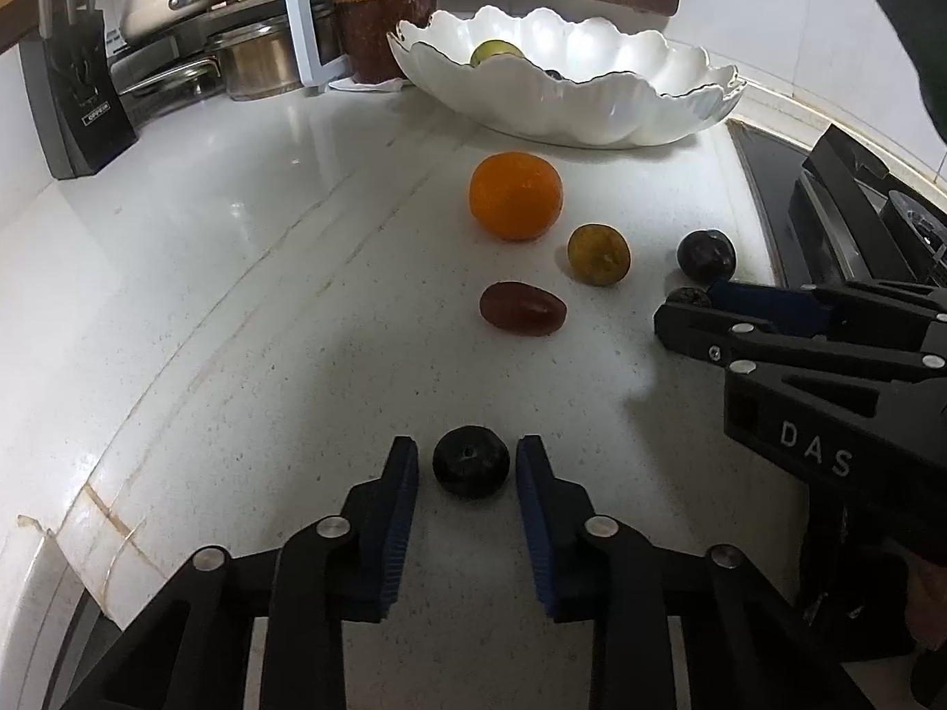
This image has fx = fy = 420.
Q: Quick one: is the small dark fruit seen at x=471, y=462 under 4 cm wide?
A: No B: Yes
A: B
